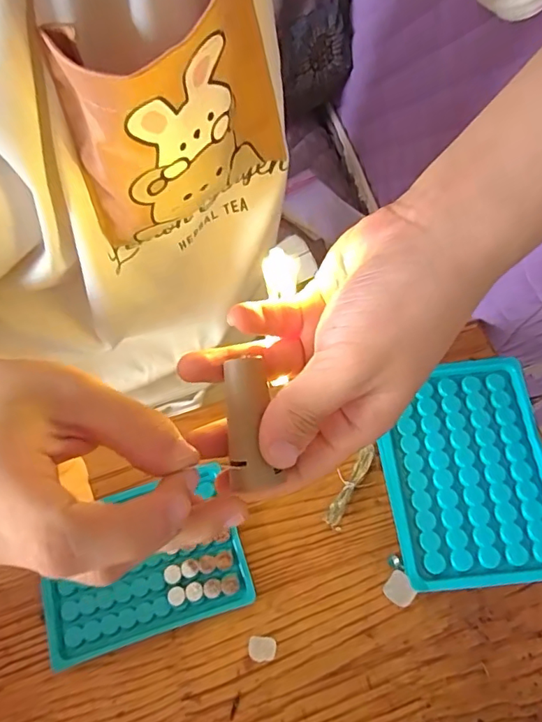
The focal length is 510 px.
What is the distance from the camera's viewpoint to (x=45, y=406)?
0.170 meters

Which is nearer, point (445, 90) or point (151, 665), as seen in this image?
point (151, 665)

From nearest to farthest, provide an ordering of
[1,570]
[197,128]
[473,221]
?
1. [473,221]
2. [197,128]
3. [1,570]

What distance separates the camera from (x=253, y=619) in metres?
0.328

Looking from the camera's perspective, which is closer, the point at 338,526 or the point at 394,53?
the point at 338,526

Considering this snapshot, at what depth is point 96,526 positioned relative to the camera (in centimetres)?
13.4

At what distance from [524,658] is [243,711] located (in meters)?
0.177

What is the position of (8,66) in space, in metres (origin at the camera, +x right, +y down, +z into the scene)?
(-0.091, -0.102, 0.175)

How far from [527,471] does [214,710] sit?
24.0 centimetres

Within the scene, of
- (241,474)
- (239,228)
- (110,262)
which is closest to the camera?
(241,474)

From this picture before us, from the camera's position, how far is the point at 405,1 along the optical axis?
423 mm

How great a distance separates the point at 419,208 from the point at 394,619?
0.872 feet

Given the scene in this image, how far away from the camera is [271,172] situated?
0.287 meters

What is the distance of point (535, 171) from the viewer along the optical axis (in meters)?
0.167

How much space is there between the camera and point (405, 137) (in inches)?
18.04

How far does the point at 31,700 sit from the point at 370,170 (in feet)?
1.758

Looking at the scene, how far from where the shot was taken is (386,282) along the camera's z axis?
16.2 cm

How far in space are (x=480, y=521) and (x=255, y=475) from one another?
17.8 cm

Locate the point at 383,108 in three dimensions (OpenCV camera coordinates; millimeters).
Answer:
(109, -246, 492)

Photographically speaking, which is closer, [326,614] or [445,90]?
[326,614]

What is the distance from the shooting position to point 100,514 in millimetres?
136

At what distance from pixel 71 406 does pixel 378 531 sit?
0.246m

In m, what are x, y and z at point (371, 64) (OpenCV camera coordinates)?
(0.099, -0.291, 0.496)
